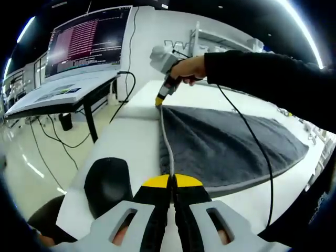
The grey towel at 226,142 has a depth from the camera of 22.9 cm.
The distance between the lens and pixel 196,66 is 23.5 cm.
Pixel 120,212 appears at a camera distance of 4.8 cm.
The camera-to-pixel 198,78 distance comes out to 27.6 cm.
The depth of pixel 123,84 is 245.1 cm.
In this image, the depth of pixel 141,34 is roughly 192.6 cm.
